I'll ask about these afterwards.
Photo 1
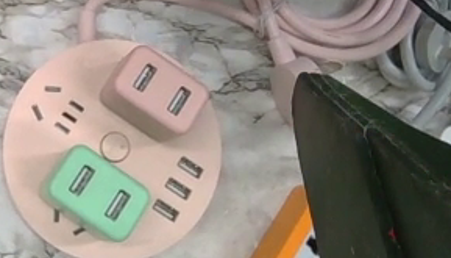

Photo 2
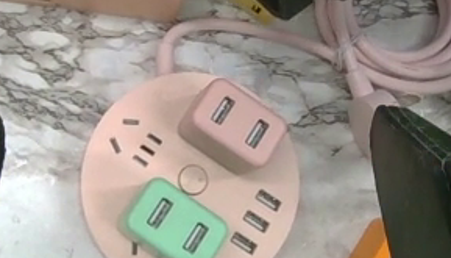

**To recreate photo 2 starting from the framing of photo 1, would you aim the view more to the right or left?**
left

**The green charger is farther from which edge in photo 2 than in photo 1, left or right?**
left

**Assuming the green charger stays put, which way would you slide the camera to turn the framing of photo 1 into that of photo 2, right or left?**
left

